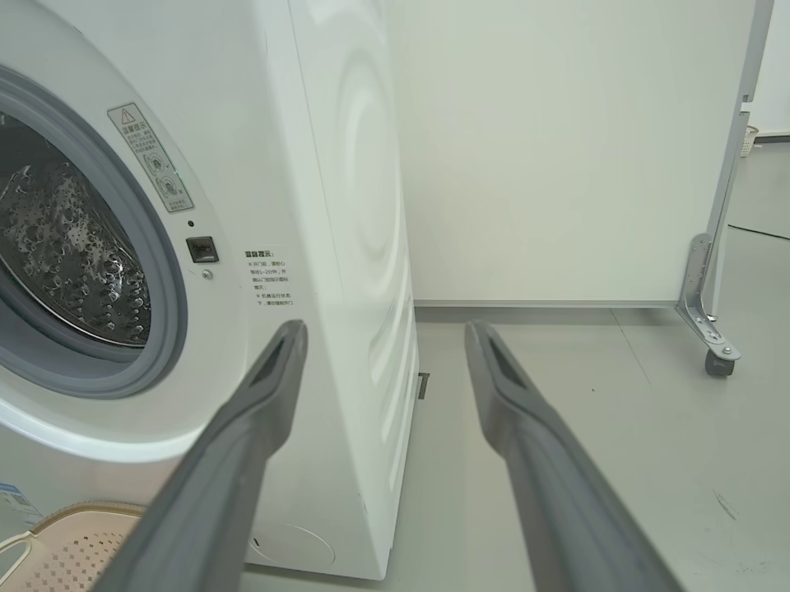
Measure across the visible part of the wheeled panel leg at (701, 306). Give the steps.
Physical size: about 25.9 cm
Endpoints: (689, 253), (718, 375)
Size in pixels = sqrt((718 - 689)^2 + (375 - 253)^2) = 125 px
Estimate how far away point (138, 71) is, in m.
0.25
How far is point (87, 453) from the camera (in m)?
0.48
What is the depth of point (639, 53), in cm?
66.8
